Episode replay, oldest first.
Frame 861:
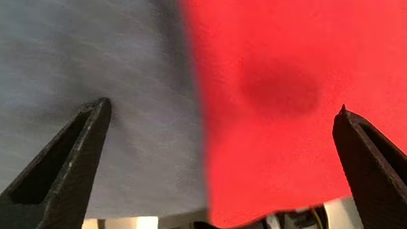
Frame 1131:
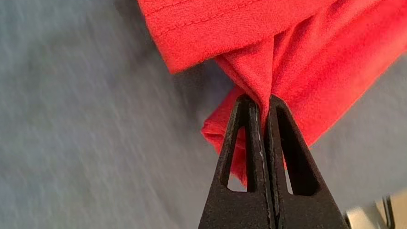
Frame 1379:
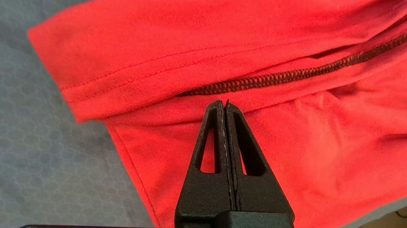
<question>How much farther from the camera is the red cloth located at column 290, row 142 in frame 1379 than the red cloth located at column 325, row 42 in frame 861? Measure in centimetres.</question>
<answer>2.2</answer>
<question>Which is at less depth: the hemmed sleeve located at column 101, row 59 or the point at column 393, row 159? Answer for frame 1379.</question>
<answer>hemmed sleeve located at column 101, row 59</answer>
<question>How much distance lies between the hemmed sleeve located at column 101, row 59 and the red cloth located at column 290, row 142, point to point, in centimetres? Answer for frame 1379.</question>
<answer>13.6</answer>
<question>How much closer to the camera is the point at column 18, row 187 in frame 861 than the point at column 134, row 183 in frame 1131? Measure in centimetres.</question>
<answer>6.8</answer>
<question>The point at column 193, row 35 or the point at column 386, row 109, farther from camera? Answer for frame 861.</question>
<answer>point at column 386, row 109</answer>
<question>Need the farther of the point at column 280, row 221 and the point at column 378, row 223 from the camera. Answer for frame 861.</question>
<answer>point at column 280, row 221</answer>
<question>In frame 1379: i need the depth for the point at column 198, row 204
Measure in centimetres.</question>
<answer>7.3</answer>
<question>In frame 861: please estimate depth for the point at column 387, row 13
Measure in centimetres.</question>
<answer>13.8</answer>
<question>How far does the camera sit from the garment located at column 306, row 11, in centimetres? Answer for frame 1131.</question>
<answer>12.6</answer>
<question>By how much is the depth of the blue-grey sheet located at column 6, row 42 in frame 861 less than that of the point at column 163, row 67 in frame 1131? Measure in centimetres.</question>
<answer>4.1</answer>
